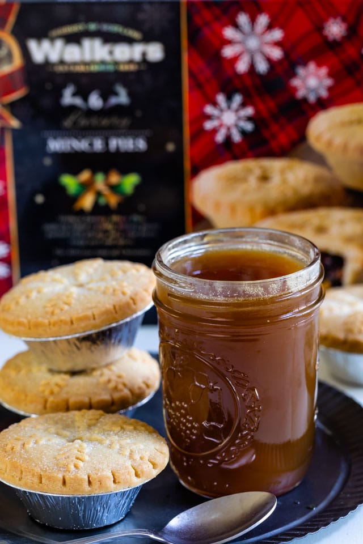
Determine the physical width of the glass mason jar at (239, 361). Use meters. approx. 0.059 m
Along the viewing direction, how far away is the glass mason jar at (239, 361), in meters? approx. 0.408 m
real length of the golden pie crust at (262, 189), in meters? approx. 0.080 m
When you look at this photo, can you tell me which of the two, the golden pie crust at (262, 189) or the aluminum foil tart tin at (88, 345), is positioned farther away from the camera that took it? the golden pie crust
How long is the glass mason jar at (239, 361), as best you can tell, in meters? approx. 0.100 m
